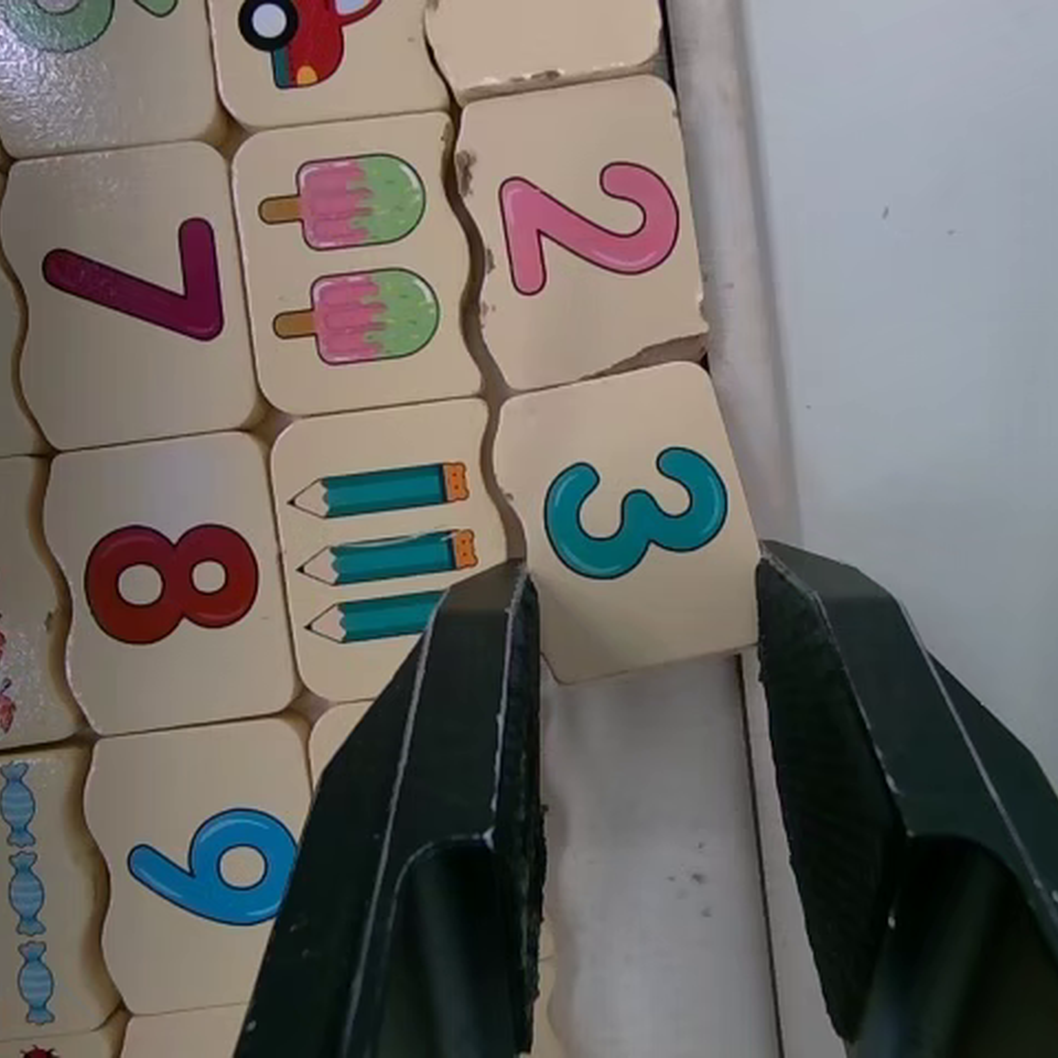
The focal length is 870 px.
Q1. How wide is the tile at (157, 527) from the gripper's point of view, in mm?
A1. 26 millimetres.

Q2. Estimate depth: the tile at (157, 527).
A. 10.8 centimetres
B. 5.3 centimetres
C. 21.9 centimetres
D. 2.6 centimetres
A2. A

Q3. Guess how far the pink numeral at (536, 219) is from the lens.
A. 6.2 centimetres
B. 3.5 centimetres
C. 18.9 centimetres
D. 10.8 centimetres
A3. D

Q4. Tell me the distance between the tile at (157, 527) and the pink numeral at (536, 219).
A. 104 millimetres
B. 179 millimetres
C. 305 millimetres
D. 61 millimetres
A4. D

